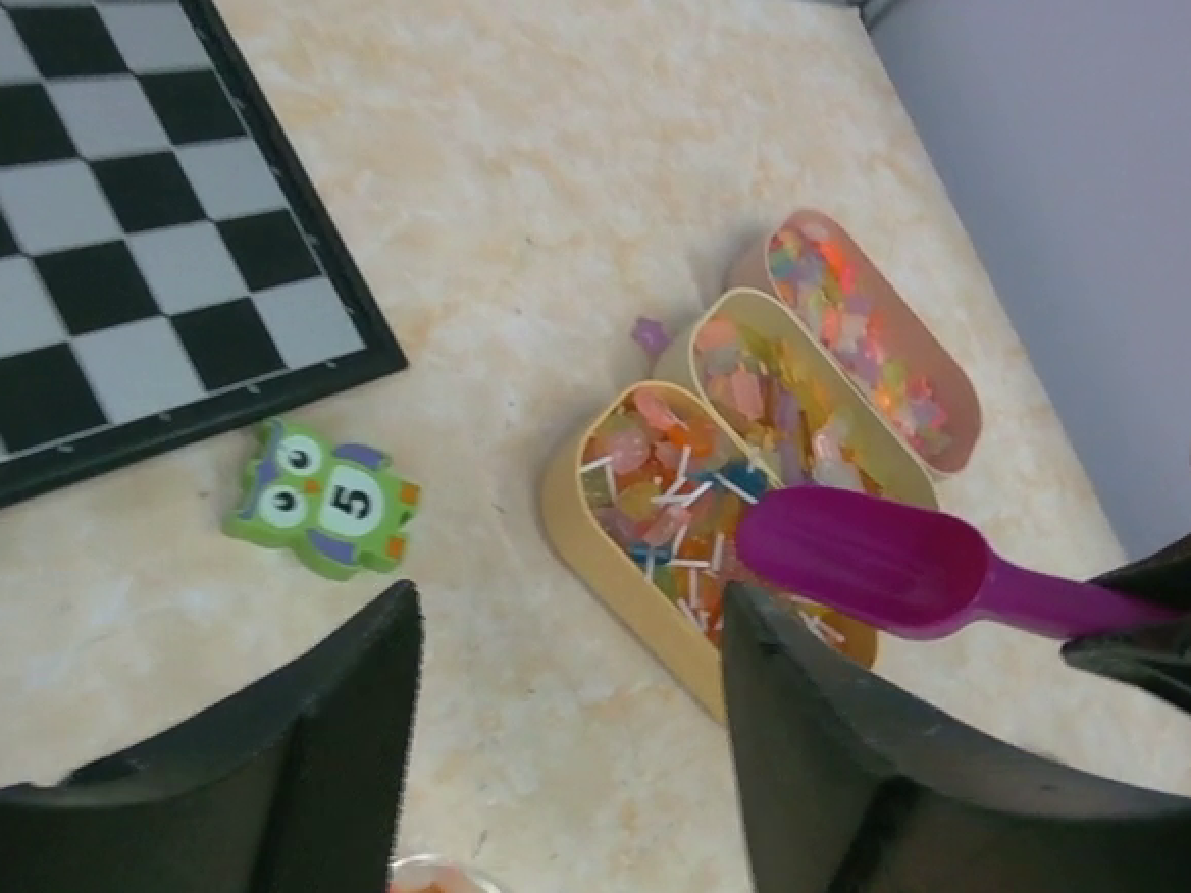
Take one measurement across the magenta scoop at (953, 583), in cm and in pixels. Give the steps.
Physical size ≈ 5.1 cm
Edges: (940, 637), (968, 525)
Apparent size = √((968 - 940)² + (637 - 525)²) = 115 px
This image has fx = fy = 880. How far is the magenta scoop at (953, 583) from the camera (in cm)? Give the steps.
Depth = focal length · physical size / apparent size = 880 · 5.1 / 115 = 39.0 cm
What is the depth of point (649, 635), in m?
0.415
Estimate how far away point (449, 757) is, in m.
0.362
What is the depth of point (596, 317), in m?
0.485
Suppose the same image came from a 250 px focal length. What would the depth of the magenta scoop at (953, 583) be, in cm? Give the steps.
Depth = focal length · physical size / apparent size = 250 · 5.1 / 115 = 11.1 cm
